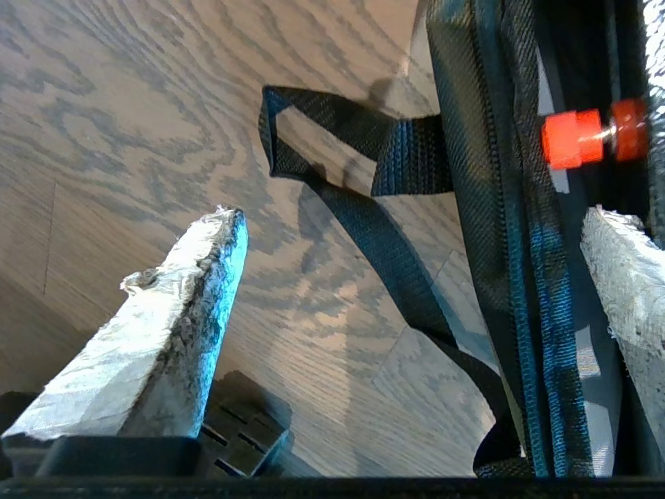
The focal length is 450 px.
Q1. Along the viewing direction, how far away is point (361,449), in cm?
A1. roughly 36.1 centimeters

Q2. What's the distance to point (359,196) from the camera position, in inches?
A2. roughly 11.2 inches

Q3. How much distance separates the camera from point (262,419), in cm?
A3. roughly 34.8 centimeters

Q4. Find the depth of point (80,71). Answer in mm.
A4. roughly 349 millimeters

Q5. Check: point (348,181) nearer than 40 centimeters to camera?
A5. yes

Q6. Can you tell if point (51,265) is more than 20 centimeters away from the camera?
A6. yes

